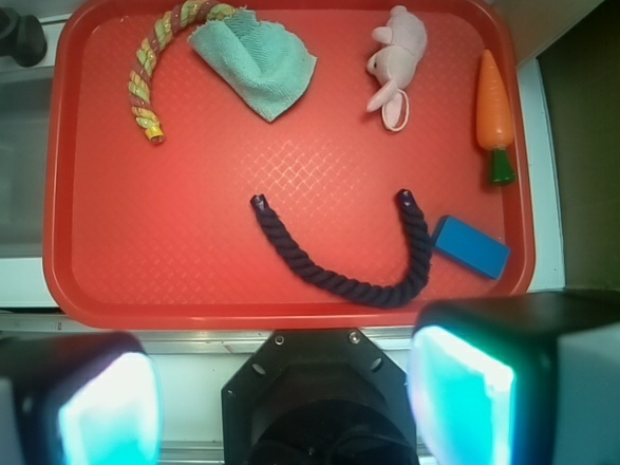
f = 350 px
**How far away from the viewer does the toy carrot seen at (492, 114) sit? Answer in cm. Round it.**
30 cm

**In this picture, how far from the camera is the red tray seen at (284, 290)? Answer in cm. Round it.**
29 cm

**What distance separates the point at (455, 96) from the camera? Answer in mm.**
314 mm

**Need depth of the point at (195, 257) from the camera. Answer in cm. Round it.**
29 cm

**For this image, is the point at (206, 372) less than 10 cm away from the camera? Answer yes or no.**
No

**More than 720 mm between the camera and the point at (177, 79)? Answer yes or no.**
No

